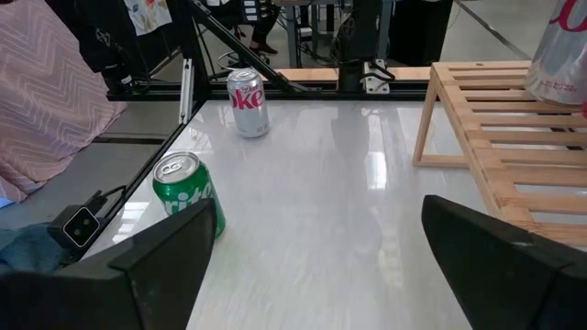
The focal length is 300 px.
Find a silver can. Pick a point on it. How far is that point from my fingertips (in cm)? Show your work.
Where the fingertips would meet: pixel (322, 215), depth ≈ 10.9 cm
Silver can: pixel (245, 82), depth ≈ 53.2 cm
Forward = object depth − fingertip depth = 53.2 − 10.9 = 42.3 cm
Right of the fingertips ≈ -9.6 cm
Down from the fingertips ≈ -16.5 cm
Distance = √(forward² + right² + down²) = √(42.3² + (-9.6)² + (-16.5)²) = 46.4 cm
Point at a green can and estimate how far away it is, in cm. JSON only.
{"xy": [182, 181], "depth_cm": 33.3}
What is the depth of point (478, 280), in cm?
7.9
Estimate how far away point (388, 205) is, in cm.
44.3
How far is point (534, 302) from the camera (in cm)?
6.3
